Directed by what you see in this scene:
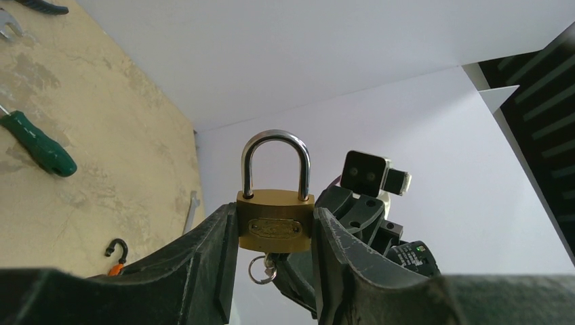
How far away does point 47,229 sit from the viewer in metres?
0.326

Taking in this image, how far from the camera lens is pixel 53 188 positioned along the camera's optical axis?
348 millimetres

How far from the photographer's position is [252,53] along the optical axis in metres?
0.707

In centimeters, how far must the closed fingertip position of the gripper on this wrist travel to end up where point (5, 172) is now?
32.0

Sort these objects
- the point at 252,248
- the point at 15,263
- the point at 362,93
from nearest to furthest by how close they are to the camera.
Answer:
the point at 252,248, the point at 15,263, the point at 362,93

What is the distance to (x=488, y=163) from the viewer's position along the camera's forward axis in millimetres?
849

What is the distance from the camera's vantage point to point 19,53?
1.135ft

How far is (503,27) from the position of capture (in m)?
0.840

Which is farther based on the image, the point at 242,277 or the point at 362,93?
the point at 362,93

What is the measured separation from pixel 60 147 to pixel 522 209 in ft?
3.371

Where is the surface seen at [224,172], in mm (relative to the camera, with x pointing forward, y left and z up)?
(931, 217, -26)

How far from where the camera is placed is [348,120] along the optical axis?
94.8 centimetres

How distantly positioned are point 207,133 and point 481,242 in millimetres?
885

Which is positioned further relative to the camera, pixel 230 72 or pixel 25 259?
pixel 230 72

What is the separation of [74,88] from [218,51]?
0.325 metres

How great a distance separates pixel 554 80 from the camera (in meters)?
2.093

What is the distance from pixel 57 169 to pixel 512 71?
294.6cm

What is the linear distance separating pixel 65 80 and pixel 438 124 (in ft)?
3.040

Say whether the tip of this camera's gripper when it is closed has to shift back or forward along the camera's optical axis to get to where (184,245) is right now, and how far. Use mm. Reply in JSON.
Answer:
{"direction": "back", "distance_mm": 61}

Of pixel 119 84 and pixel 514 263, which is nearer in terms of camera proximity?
pixel 119 84

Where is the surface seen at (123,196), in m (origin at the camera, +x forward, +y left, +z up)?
(0.479, 0.279, -0.052)

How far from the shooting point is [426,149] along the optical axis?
88.5 centimetres

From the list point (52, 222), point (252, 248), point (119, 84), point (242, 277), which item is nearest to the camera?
point (242, 277)

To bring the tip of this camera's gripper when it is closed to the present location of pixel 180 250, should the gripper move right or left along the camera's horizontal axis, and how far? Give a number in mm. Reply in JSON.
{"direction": "left", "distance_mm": 24}

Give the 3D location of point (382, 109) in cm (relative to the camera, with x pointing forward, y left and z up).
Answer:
(94.7, -29.3, 18.1)

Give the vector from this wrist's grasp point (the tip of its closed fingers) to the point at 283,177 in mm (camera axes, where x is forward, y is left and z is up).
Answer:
(757, 18, -13)

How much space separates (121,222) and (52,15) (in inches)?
12.60
